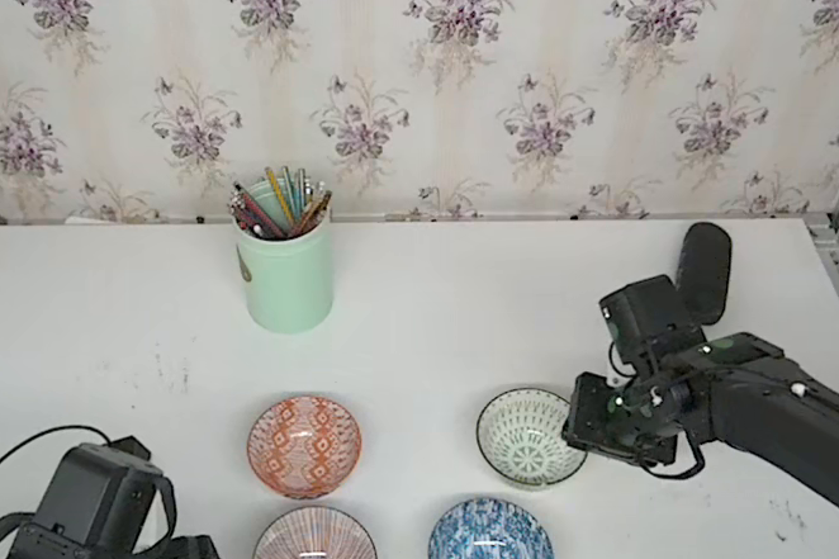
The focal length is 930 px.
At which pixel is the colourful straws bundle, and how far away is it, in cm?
(299, 202), 106.4 cm
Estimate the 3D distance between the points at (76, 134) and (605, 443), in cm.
75.5
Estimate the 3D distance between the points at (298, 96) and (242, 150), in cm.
10.6
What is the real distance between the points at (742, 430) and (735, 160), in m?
0.67
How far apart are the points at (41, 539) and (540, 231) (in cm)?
84.0
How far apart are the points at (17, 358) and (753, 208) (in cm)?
97.8
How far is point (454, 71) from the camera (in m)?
1.11
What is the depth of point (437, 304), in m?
1.14
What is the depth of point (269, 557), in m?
0.87
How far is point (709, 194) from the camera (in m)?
1.26
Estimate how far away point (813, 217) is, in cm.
126.8
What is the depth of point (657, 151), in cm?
120.6
